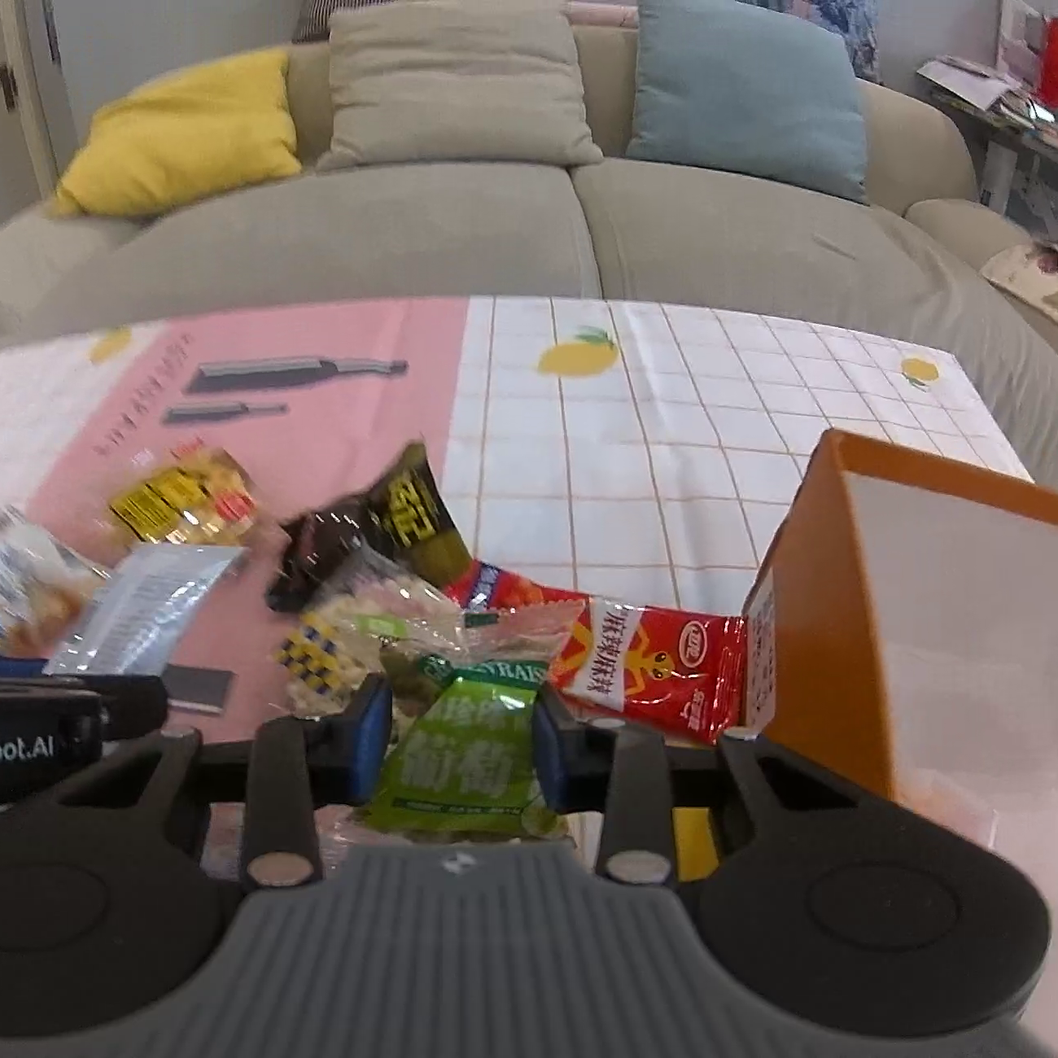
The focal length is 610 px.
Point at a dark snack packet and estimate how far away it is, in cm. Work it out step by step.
Pixel: (400, 516)
Endpoints: (275, 578), (446, 507)
Apparent size = √((446 − 275)² + (578 − 507)²) = 185 px
Real size ≈ 8.5 cm
Distance from the camera = focal length × real size ÷ apparent size = 610 × 8.5 ÷ 185 = 28.0 cm
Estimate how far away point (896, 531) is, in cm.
19.3
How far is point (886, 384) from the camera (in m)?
0.398
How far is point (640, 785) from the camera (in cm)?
7.4
